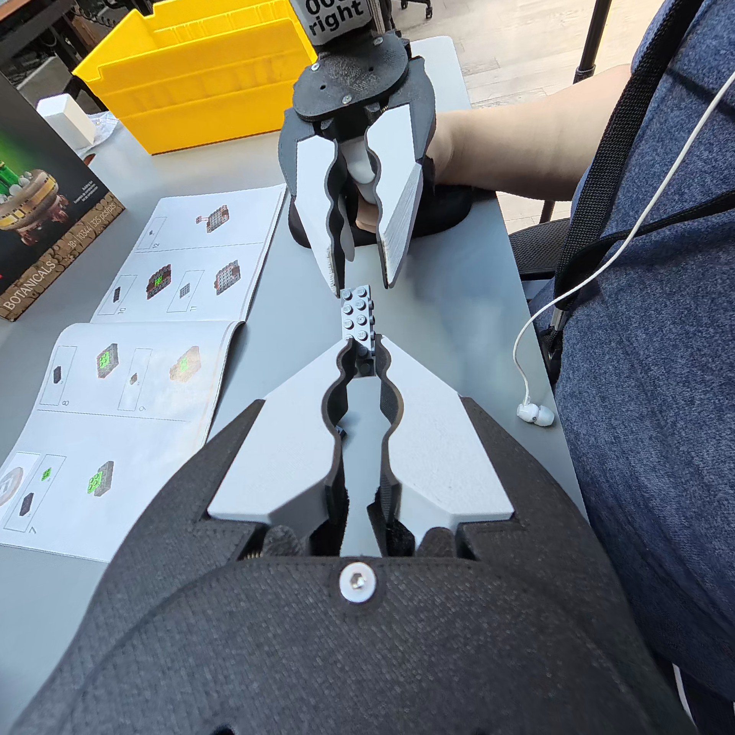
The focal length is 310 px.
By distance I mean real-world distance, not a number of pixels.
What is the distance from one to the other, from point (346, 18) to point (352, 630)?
0.896ft

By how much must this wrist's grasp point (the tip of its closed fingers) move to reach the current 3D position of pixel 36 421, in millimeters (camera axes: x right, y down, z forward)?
(-287, 61, 115)

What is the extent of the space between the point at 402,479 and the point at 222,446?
46mm

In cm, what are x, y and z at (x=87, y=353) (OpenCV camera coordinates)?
(-25.3, -1.2, 27.9)

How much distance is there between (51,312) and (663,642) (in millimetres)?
587

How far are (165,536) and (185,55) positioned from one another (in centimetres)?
52.7

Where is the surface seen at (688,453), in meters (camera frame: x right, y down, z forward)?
(0.145, 0.039, 0.139)

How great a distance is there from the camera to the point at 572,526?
0.062 meters

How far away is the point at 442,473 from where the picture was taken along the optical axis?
0.238 feet

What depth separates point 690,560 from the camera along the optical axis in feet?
0.478

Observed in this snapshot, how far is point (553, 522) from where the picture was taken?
0.062 meters

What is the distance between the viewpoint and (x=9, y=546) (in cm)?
22.1

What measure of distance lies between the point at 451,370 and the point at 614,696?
0.194 m

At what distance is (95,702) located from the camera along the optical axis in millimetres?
39

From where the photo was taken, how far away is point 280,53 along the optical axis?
0.357 metres

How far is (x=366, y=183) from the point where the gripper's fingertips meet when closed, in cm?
12.9

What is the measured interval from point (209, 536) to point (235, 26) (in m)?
0.715

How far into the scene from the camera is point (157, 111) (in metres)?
0.412

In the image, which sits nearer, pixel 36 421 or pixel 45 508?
pixel 45 508

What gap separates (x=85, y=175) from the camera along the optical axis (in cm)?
36.1

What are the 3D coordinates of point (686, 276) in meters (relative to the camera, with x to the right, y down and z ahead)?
(0.130, -0.037, 0.125)

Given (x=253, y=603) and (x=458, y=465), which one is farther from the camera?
(x=458, y=465)

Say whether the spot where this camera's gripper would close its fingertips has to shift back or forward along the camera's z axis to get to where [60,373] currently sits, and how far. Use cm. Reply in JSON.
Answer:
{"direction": "forward", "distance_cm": 12.5}

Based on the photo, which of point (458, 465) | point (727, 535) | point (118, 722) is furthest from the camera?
point (727, 535)

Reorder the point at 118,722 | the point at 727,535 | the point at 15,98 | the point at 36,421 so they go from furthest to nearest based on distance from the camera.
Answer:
the point at 15,98
the point at 36,421
the point at 727,535
the point at 118,722

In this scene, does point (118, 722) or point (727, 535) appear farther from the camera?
point (727, 535)

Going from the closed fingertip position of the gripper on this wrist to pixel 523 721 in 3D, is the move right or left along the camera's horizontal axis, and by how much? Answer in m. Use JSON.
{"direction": "right", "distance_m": 0.020}
